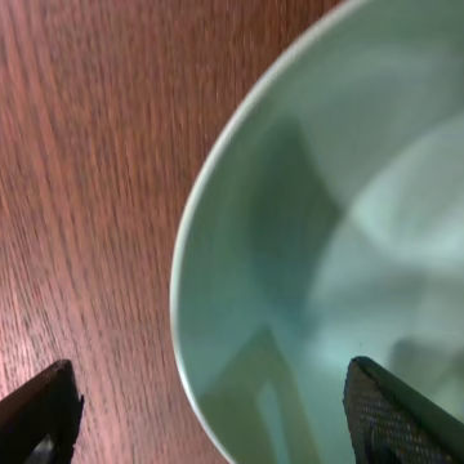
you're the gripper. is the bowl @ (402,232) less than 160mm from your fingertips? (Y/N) Y.
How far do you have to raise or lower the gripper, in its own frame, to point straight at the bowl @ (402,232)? Up 21mm.
